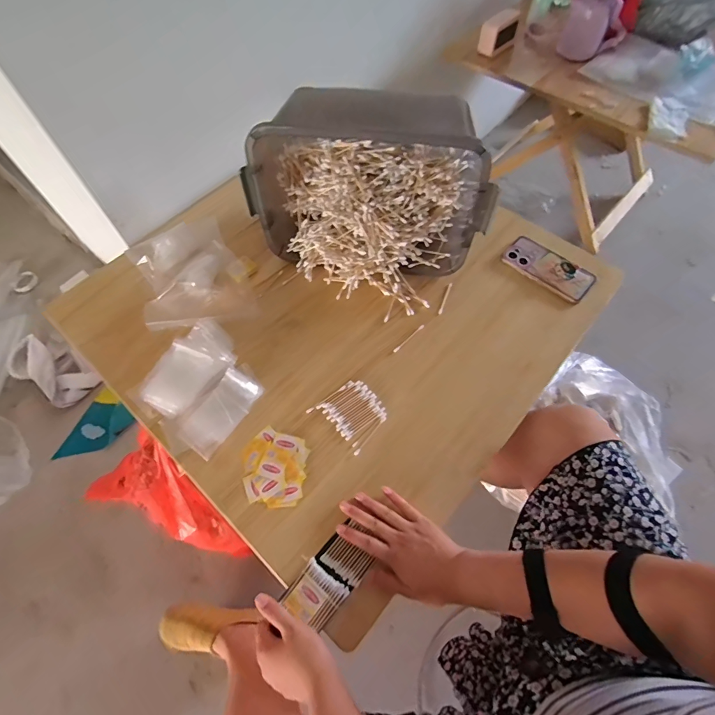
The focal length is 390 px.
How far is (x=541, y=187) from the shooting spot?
5.479 ft

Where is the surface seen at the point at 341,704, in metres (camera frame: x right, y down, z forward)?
(-0.017, 0.356, 0.401)

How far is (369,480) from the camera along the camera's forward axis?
584 mm

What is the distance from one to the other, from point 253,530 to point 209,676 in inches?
24.84

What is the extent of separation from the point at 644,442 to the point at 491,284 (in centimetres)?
69.5

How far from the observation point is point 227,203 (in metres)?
0.802

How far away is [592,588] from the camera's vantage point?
1.231 feet

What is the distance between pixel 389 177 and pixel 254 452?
1.678 feet

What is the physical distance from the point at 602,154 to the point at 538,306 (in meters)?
1.637

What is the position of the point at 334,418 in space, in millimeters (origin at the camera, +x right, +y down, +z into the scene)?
(-36, 96, 616)

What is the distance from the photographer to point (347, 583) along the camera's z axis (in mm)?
509

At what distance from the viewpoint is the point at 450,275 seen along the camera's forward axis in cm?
73.6

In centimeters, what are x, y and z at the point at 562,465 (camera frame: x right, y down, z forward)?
(28.5, 15.0, 54.5)

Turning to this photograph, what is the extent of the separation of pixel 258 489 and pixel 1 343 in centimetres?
135.2

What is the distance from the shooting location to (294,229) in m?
0.750

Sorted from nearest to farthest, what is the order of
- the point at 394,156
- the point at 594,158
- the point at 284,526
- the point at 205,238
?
the point at 284,526
the point at 394,156
the point at 205,238
the point at 594,158

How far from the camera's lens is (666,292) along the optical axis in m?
1.587

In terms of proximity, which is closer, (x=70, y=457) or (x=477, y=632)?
(x=477, y=632)

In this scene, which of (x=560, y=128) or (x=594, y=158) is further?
(x=594, y=158)

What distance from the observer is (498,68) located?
1112 mm

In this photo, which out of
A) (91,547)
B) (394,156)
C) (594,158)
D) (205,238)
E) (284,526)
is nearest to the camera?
(284,526)

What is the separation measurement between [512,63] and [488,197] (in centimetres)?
86.7

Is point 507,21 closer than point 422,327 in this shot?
No
